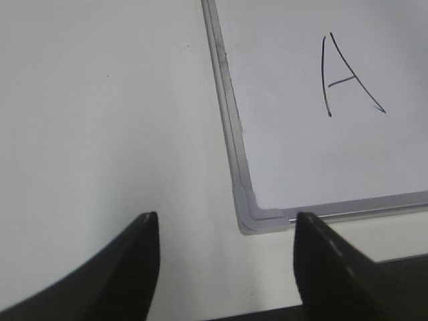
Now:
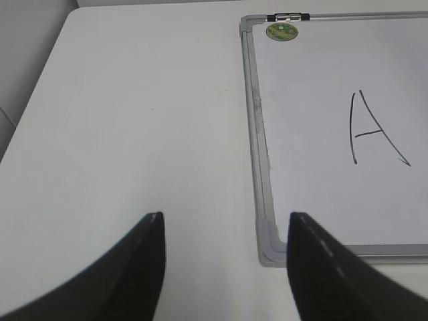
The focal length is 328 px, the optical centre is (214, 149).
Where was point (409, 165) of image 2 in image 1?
[384, 112]
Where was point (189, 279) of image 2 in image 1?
[169, 258]
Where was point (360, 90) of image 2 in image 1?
[330, 33]
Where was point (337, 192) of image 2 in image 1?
[313, 148]
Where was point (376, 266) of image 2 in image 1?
[355, 220]
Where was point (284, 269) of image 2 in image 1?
[264, 236]
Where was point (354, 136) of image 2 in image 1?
[327, 86]
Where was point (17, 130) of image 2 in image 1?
out of view
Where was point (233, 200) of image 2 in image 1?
[207, 169]
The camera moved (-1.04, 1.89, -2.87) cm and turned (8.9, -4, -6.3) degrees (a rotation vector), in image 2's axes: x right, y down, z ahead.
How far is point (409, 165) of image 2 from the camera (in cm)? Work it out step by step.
In image 1: (384, 112)
Lens distortion: small
Corrected for the turn = (384, 112) rotated by (-8.9, 4, 6.3) degrees = (414, 183)
Disparity in y = 183 - 165 = 18 px
Pixels from centre = 183 - 149 = 34 px
Depth = (focal length · move down - pixels from centre · move ahead) / disparity = (328 · 1.89 - 34 · (-2.87)) / 18 = (619.92 - (-97.58)) / 18 = 717.5 / 18 = 39.9 cm
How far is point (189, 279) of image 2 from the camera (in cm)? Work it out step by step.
In image 1: (169, 258)
Lens distortion: small
Corrected for the turn = (169, 258) rotated by (-8.9, 4, 6.3) degrees = (175, 312)
Disparity in y = 312 - 279 = 33 px
Pixels from centre = 312 - 149 = 163 px
Depth = (focal length · move down - pixels from centre · move ahead) / disparity = (328 · 1.89 - 163 · (-2.87)) / 33 = (619.92 - (-467.81)) / 33 = 1087.73 / 33 = 33.0 cm
